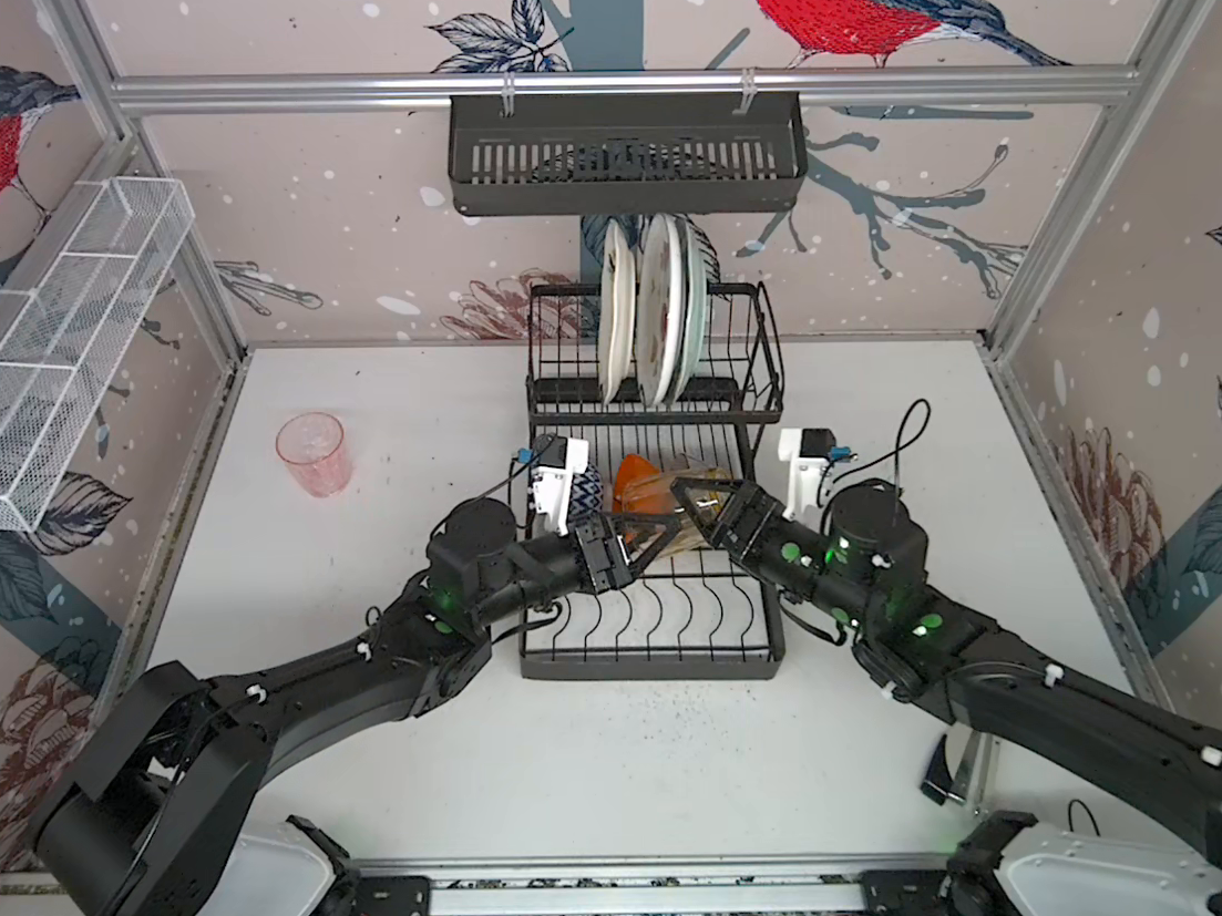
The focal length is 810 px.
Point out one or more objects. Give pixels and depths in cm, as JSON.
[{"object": "pink plastic cup", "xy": [318, 445], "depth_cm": 103.1}, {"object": "cream white plate", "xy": [617, 276], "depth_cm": 76.2}, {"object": "mint green plate", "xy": [680, 263], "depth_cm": 76.7}]
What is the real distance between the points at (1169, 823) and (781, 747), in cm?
42.0
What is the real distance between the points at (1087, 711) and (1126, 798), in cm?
5.1
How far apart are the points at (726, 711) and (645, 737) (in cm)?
9.3
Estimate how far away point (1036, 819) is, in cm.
66.3
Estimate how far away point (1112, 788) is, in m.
0.495
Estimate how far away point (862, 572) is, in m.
0.617
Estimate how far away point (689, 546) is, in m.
0.764
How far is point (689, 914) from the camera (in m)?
0.761
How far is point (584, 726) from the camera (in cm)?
87.2
